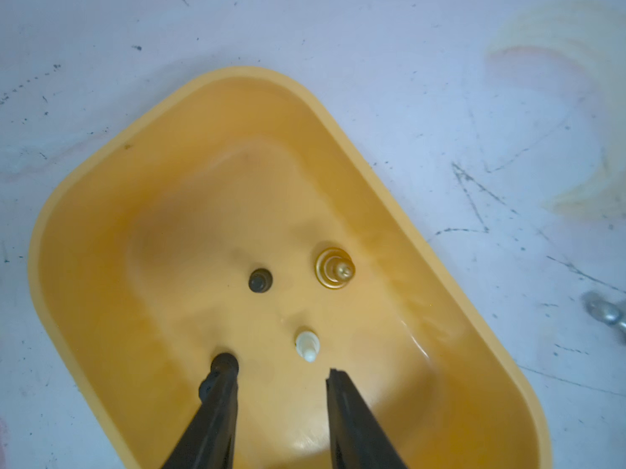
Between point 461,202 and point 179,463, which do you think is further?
point 461,202

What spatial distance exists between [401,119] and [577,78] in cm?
12.8

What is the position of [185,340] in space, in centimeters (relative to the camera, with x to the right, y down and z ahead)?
(-8.6, 6.6, 18.2)

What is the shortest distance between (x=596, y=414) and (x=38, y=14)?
474mm

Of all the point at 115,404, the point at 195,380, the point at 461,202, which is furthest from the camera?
the point at 461,202

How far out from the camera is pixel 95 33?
19.4cm

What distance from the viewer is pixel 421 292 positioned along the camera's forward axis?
16.0 centimetres

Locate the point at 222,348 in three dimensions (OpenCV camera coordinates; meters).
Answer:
(-0.061, 0.071, 0.185)

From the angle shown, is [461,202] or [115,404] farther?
[461,202]

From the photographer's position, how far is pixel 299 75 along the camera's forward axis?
0.20 meters

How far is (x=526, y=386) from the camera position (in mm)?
136

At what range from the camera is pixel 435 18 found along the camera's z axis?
8.50 inches

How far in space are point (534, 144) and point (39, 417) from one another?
1.261 feet

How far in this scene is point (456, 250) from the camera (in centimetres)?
20.6

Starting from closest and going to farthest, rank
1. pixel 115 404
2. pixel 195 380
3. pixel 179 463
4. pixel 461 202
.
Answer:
pixel 179 463 → pixel 115 404 → pixel 195 380 → pixel 461 202

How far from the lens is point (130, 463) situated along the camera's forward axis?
0.389ft

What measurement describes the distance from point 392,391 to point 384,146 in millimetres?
155

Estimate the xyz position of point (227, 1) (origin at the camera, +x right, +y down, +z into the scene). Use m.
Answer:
(-0.065, -0.164, 0.203)

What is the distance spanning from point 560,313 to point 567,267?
2.9 cm

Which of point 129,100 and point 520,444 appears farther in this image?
point 129,100

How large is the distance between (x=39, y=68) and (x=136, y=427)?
0.24 meters

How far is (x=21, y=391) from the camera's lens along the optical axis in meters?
0.17

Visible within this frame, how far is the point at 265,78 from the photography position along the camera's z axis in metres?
0.13
